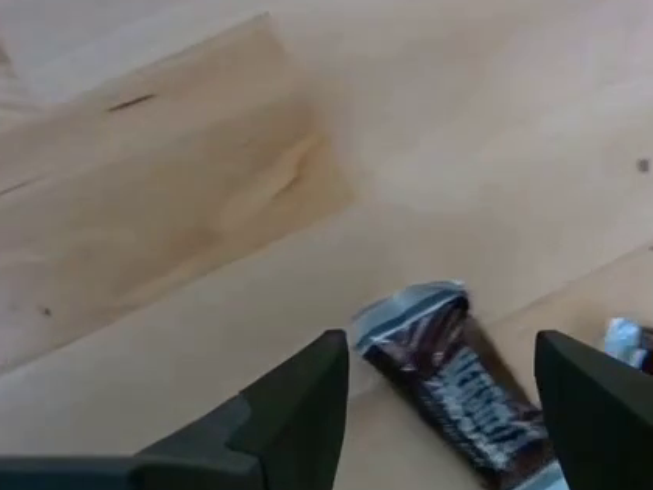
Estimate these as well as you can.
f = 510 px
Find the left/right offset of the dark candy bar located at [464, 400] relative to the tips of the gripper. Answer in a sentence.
It comes to 0.6 centimeters right.

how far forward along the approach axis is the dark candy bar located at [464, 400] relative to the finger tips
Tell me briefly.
0.8 centimeters.

